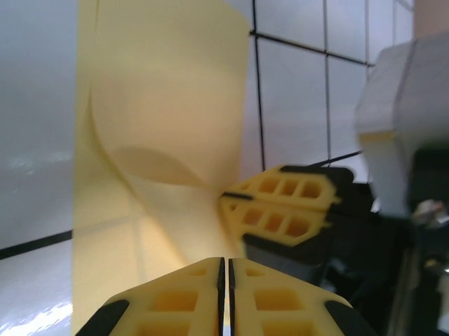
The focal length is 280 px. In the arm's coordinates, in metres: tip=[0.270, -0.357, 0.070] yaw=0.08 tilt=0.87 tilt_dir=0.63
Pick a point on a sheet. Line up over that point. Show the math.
Sheet: at (165, 133)
Going straight down, the gripper lands at: (141, 235)
Error right in the image ≈ 0.013 m
Error up in the image ≈ 0.051 m
Image right, in the arm's axes = (cos(yaw), sin(yaw)) = (cos(0.08), sin(0.08)) = (0.997, 0.080)
Image up, in the arm's axes = (-sin(yaw), cos(yaw)) = (-0.080, 0.997)
Move = error right × image right + error up × image up = 0.013 × (0.997, 0.080) + 0.051 × (-0.080, 0.997) = (0.009, 0.052) m
New position = tip + move = (0.270, -0.357) + (0.009, 0.052) = (0.279, -0.305) m
Length of the move = √(0.009² + 0.052²) = 0.053 m
Lined up before moving (within 0.02 m)? 0.053 ≥ 0.02, so no
